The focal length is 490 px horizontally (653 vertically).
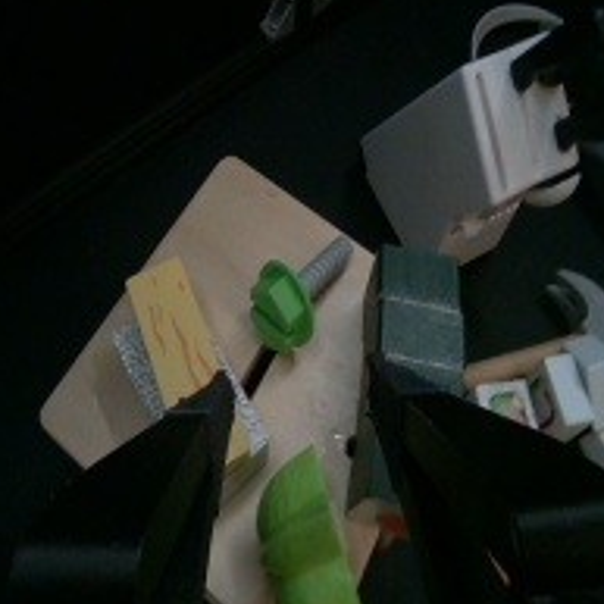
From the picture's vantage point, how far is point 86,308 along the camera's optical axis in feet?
1.175

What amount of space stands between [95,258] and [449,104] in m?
0.267

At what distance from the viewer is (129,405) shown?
21.9 centimetres

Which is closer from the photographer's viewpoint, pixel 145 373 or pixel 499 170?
pixel 145 373

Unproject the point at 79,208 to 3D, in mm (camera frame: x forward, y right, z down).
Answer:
(389, -180, -57)

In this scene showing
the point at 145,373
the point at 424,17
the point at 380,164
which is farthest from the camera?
the point at 424,17

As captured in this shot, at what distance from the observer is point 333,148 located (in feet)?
1.426

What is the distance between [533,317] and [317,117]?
222mm

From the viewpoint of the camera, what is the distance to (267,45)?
0.464 metres

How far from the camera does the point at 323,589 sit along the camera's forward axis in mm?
173

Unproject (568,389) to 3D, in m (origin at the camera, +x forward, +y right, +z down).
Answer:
(0.317, 0.169, 0.042)

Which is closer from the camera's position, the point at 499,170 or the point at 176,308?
the point at 176,308

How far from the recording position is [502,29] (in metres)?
0.506

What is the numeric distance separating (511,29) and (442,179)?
262 millimetres

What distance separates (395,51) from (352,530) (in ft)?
1.255

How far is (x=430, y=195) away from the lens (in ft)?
1.133

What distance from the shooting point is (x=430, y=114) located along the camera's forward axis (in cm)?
32.3

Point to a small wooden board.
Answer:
(195,283)
